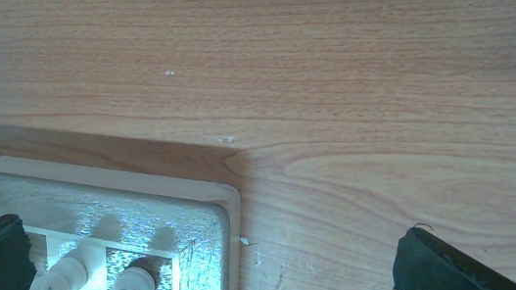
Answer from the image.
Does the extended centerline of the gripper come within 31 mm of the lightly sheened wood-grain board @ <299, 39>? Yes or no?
no

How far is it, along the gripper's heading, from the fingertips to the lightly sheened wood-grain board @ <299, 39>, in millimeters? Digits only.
80

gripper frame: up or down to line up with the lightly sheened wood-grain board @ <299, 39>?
up

